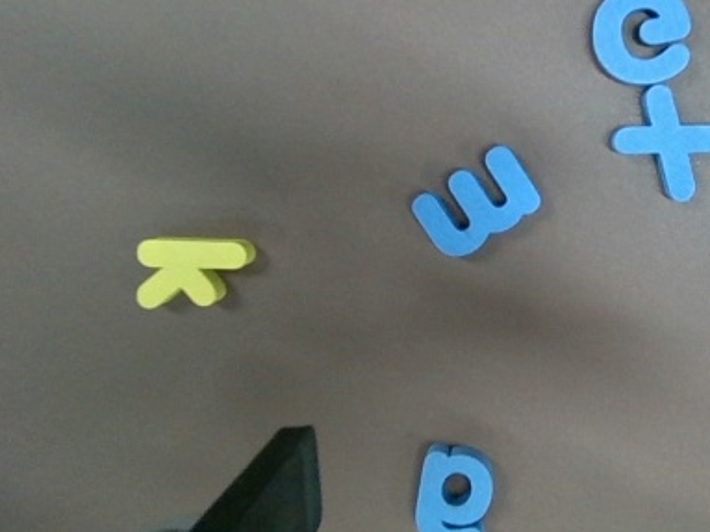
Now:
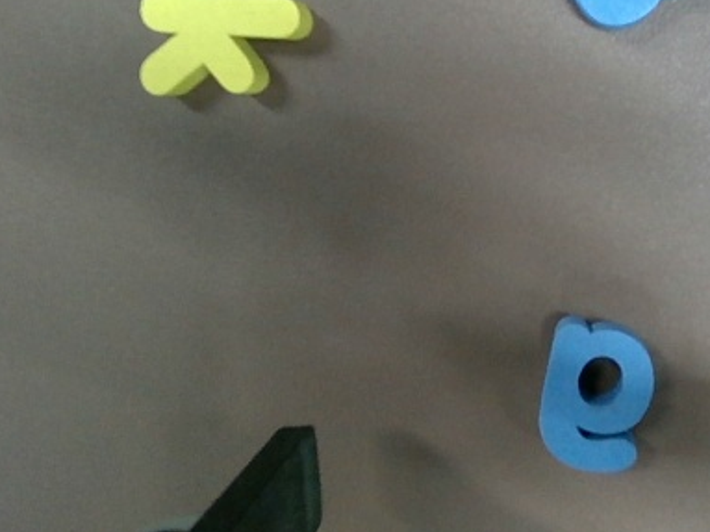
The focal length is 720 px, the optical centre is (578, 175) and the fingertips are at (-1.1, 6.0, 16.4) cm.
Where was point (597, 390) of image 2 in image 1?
[454, 495]
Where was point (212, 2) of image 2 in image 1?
[186, 247]
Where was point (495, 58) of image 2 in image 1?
[379, 276]
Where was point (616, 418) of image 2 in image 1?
[468, 513]
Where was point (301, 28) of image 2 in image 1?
[247, 262]
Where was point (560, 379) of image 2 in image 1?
[429, 488]
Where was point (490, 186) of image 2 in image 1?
[378, 358]
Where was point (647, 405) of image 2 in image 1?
[489, 503]
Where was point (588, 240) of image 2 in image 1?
[447, 392]
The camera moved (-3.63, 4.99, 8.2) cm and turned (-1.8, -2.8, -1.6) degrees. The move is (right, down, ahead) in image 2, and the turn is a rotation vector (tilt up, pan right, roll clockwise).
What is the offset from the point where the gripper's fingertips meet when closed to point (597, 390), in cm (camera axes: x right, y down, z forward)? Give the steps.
In image 1: (454, 495)
Lens distortion: small
With the camera's turn undone = (454, 495) rotated by (1.8, 2.8, 1.6) degrees = (483, 463)
Disparity in x = 483 − 597 = -114 px
Pixels from centre = 483 − 578 = -95 px
Depth = (focal length × move right − pixels from centre × move ahead) / disparity = (720 × (-3.63) − (-95) × 8.2) / (-114) = (-2613.6 − (-779)) / (-114) = -1834.6 / (-114) = 16.1 cm
Right of the camera = (x − centre x) × depth / focal length = (597 − 578) × 16.1 / 720 = 0.4 cm
Down from the camera = (y − centre y) × depth / focal length = (390 − 175) × 16.1 / 720 = 4.8 cm
From the fingertips = (right, down, depth) − fingertips = (0.4, 4.8, 16.1) − (-1.1, 6.0, 16.4) = (1.5, -1.2, -0.3) cm
Between the fingers? maybe
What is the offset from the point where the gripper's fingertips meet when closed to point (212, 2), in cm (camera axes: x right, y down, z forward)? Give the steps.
In image 1: (186, 247)
Lens distortion: small
With the camera's turn undone = (186, 247) rotated by (1.8, 2.8, 1.6) degrees = (230, 213)
Disparity in y = 213 − 2 = 211 px
Pixels from centre = 213 − 175 = 38 px
Depth = (focal length × move down − pixels from centre × move ahead) / disparity = (720 × 4.99 − 38 × 8.2) / 211 = (3592.8 − 311.6) / 211 = 3281.2 / 211 = 15.6 cm
Right of the camera = (x − centre x) × depth / focal length = (212 − 578) × 15.6 / 720 = -7.9 cm
Down from the camera = (y − centre y) × depth / focal length = (2 − 175) × 15.6 / 720 = -3.7 cm
From the fingertips = (right, down, depth) − fingertips = (-7.9, -3.7, 15.6) − (-1.1, 6.0, 16.4) = (-6.8, -9.7, -0.8) cm
Between the fingers? no
